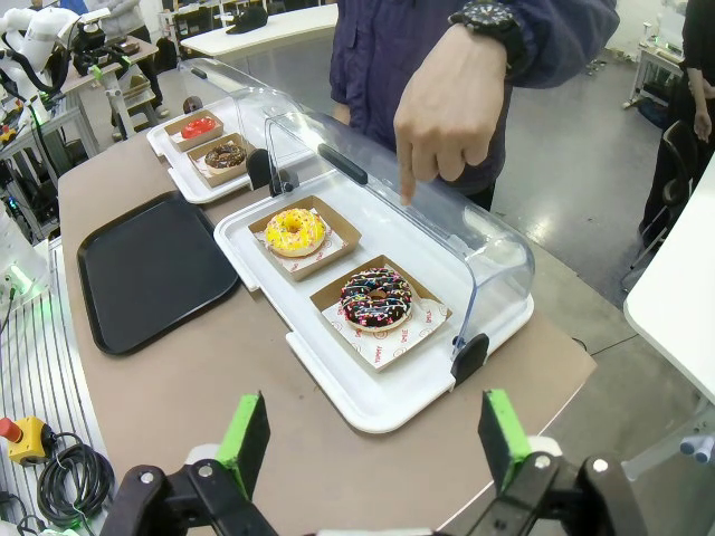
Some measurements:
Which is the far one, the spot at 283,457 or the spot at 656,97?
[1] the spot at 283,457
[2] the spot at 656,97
[2]
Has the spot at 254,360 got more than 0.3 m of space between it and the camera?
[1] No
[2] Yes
[2]
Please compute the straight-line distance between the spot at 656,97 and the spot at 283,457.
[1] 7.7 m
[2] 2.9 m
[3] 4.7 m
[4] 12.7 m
[3]
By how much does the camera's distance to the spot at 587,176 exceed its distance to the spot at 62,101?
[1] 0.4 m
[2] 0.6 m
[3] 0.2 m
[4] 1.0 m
[2]
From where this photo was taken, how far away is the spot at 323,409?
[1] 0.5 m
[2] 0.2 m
[1]
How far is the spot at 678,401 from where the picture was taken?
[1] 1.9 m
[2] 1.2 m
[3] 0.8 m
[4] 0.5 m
[2]
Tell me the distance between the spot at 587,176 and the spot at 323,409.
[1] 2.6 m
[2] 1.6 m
[1]
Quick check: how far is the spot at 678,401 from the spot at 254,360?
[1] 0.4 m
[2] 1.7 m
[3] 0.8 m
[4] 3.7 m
[2]
